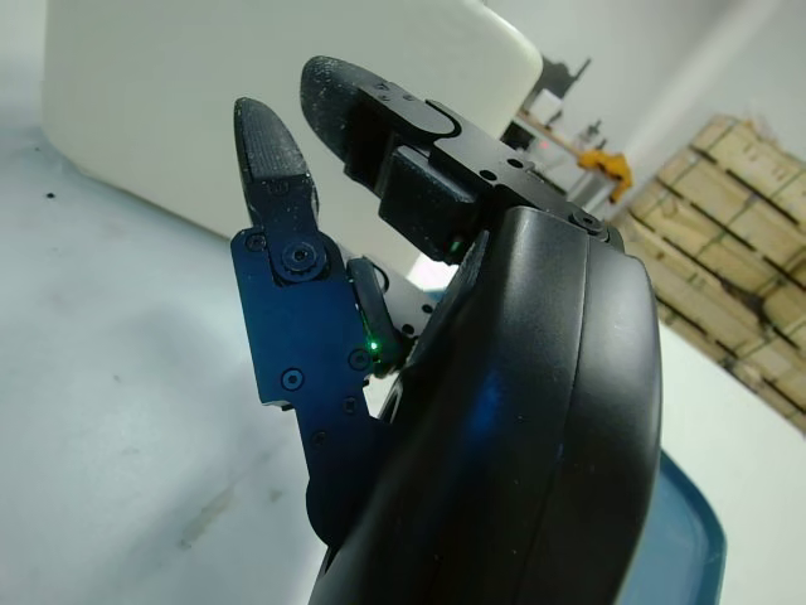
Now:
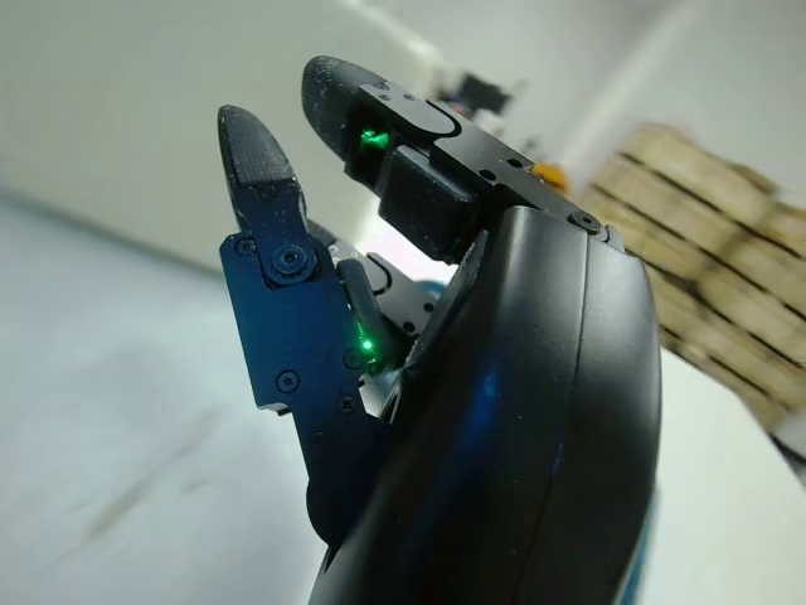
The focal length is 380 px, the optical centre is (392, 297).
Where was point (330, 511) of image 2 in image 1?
on the gripper
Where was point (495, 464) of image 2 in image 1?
on the gripper
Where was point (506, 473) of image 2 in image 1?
on the gripper
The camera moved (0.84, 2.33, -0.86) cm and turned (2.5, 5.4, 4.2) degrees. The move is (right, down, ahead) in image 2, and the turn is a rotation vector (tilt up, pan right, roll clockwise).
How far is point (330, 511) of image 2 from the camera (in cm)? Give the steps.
Match in image 1: it moves with the camera, so can't triangulate
Estimated depth ≈ 6.9 cm
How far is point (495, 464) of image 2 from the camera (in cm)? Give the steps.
Match in image 1: it moves with the camera, so can't triangulate
Estimated depth ≈ 5.0 cm
